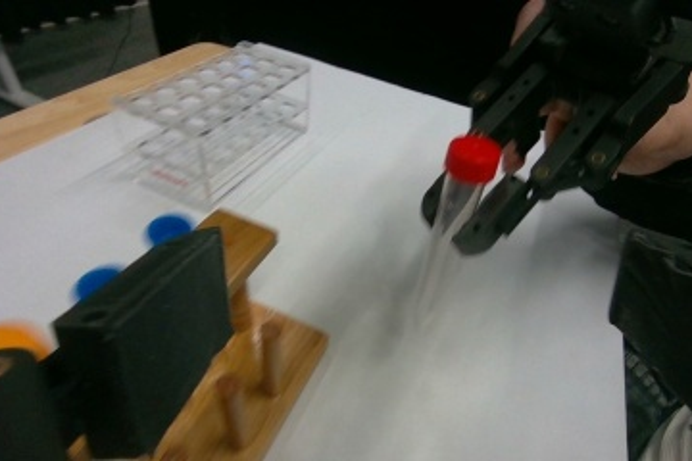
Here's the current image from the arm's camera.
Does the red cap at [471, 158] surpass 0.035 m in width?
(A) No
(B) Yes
A
